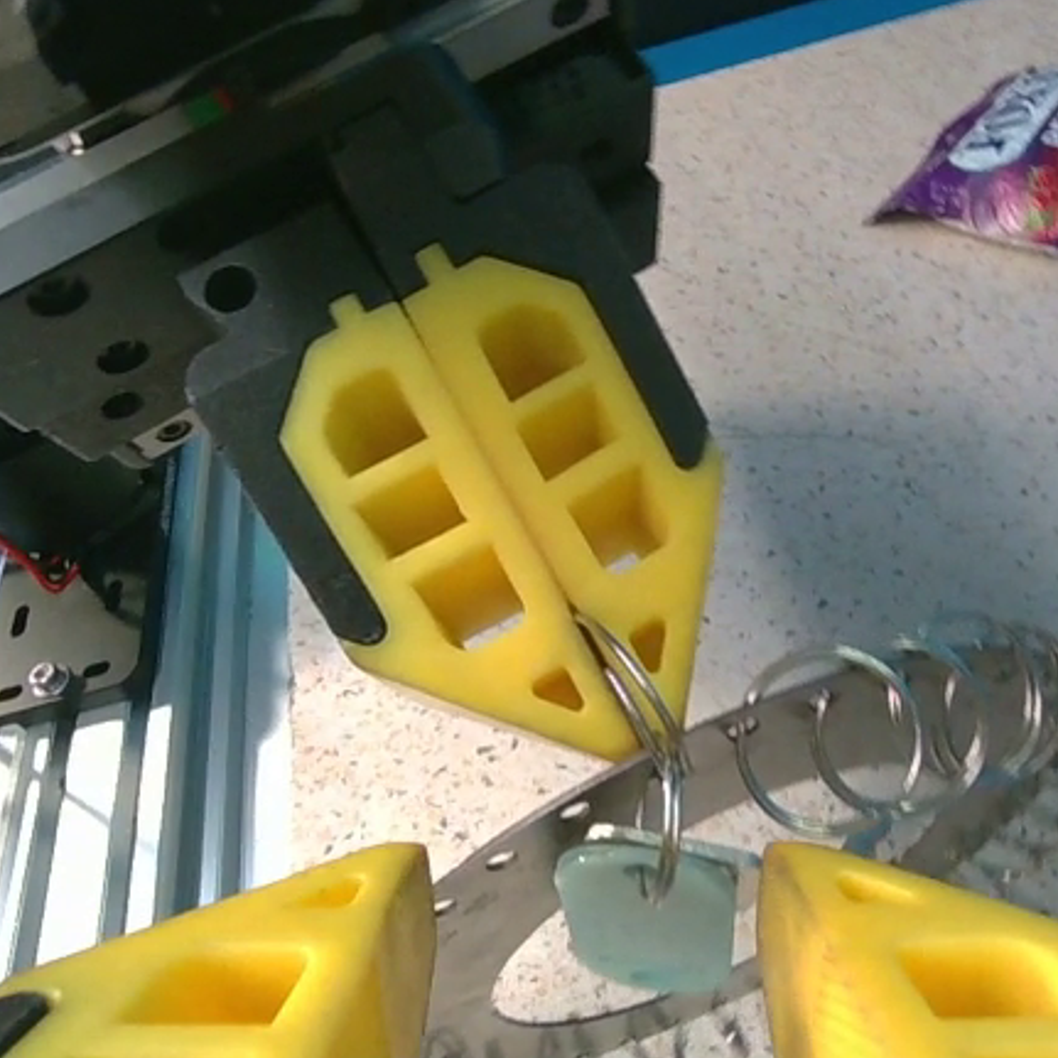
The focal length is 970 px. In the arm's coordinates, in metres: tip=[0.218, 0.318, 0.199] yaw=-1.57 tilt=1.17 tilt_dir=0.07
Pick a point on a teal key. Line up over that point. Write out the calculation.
Teal key: at (649, 911)
Going straight down, the gripper lands at: (640, 990)
Offset right in the image ≈ 0.002 m
Offset up in the image ≈ 0.007 m
Image right, in the arm's axes = (cos(yaw), sin(yaw)) = (cos(-1.57), sin(-1.57)) = (0.001, -1.000)
Image up, in the arm's axes = (-sin(yaw), cos(yaw)) = (1.000, 0.001)
Move = offset right · image right + offset up · image up = 0.002 · (0.001, -1.000) + 0.007 · (1.000, 0.001) = (0.007, -0.002) m
Goal = tip + move = (0.218, 0.318) + (0.007, -0.002) = (0.225, 0.316) m
Distance to move = √(0.007² + (-0.002)²) = 0.007 m
Lined up before the move (within 0.02 m)? 0.007 < 0.02, so yes
